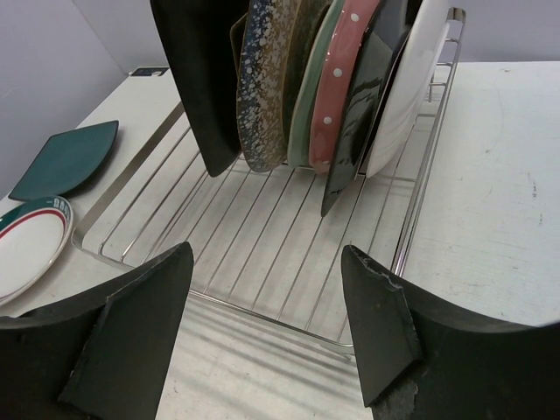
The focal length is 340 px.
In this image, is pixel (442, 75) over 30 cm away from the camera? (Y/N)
Y
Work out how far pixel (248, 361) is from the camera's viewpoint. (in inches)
Around 12.8 in.
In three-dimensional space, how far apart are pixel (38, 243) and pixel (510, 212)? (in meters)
0.631 m
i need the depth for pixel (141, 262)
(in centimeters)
Its depth is about 44.2 cm.
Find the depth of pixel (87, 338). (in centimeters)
It's roughly 6.8 cm from the lens.
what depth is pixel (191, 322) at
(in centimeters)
36.7 cm, roughly.
